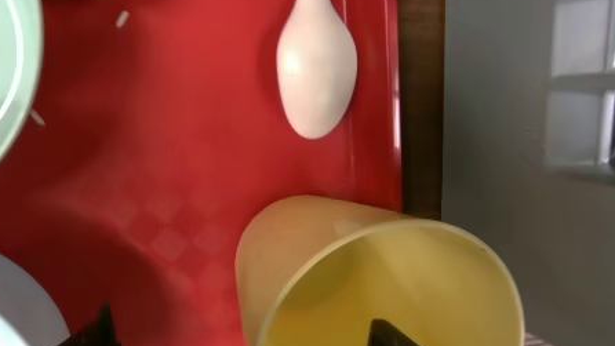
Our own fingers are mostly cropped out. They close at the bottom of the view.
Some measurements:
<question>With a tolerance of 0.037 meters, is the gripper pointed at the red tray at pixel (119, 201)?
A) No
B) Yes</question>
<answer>A</answer>
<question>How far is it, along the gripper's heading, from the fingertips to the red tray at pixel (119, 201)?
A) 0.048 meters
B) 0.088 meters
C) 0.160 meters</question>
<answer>B</answer>
